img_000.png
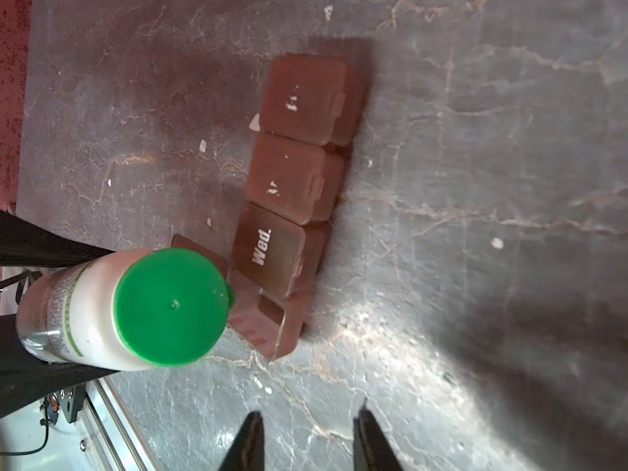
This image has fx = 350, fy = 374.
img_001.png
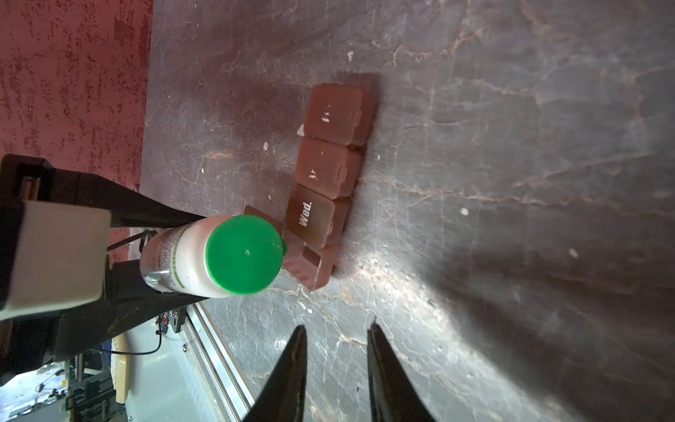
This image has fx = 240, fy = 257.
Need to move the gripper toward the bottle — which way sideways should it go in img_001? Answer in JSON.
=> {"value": "left"}
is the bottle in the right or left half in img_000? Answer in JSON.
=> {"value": "left"}
